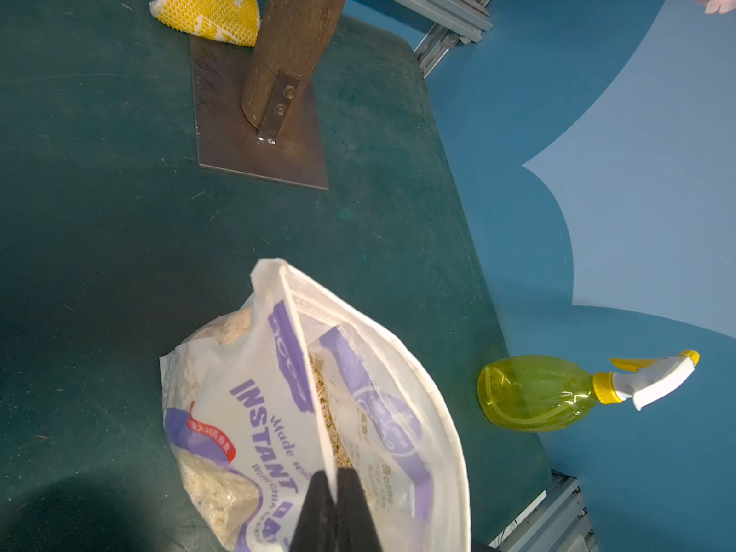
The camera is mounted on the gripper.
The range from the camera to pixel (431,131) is 51.9 cm.
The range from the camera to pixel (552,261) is 47.9 cm.
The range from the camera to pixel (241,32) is 32.9 cm.
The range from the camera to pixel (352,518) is 6.6 cm.
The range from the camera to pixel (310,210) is 33.9 cm.
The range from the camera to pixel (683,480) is 41.0 cm.
